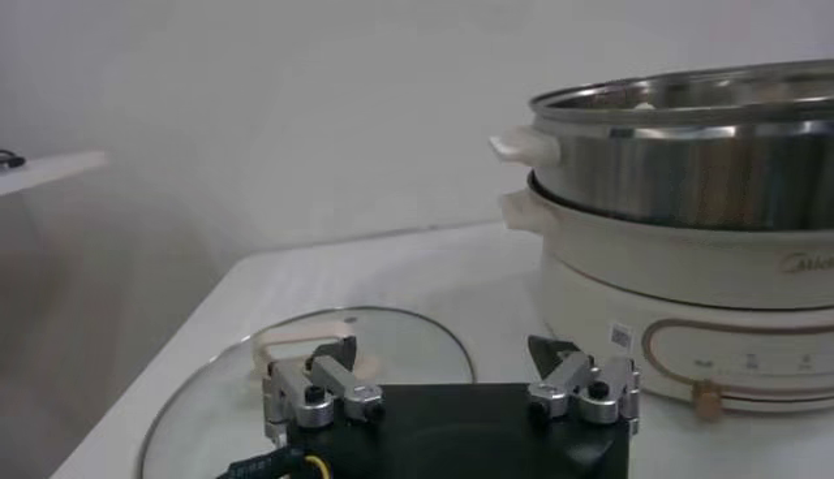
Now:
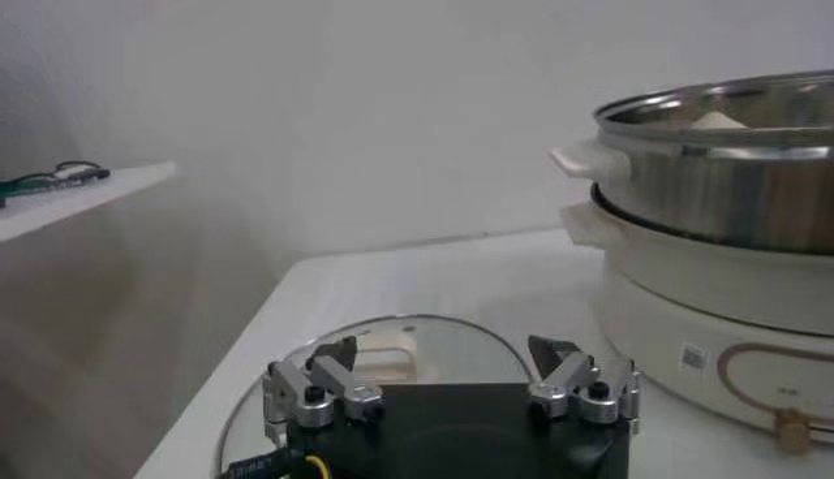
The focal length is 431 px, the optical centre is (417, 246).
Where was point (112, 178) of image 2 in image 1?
[28, 167]
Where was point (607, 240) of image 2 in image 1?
[541, 223]
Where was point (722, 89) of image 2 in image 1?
[648, 82]
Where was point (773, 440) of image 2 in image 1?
[690, 410]
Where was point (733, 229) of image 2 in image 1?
[656, 208]
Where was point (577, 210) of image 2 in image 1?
[514, 196]
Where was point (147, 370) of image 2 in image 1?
[76, 377]
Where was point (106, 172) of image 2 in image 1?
[20, 160]
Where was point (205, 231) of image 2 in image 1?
[139, 225]
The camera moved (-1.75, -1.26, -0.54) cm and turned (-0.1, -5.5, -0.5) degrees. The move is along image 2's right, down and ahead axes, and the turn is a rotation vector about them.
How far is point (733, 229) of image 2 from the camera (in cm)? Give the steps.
In image 1: (656, 208)
Lens distortion: small
Without the rotation = (656, 208) rotated by (0.1, 5.5, 0.5) degrees = (714, 207)
Shift in y = 207 - 229 = -22 px
Pixels from centre = 207 - 246 = -39 px
Depth = (focal length × move down - pixels from centre × move ahead) / shift = (431 × (-1.26) - (-39) × (-0.54)) / (-22) = (-543.06 - 21.06) / (-22) = -564.12 / (-22) = 25.6 cm
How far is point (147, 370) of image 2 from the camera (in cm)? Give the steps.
In image 1: (76, 377)
Lens distortion: small
Without the rotation = (76, 377) rotated by (0.1, 5.5, 0.5) degrees = (138, 365)
Shift in x = 138 - 147 = -9 px, too small to triangulate
Estimated depth ≈ 90.4 cm
